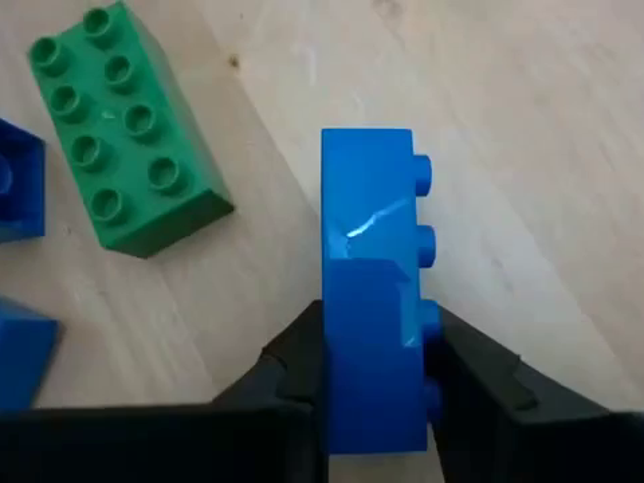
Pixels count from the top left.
The spot at pixel (627, 397) sits 9.8 centimetres from the camera.
Between the green block near (126, 126) and the blue block near (376, 269), the one closer to the camera is the blue block.
The spot at pixel (434, 118) has a depth from the camera of 11.7 centimetres.
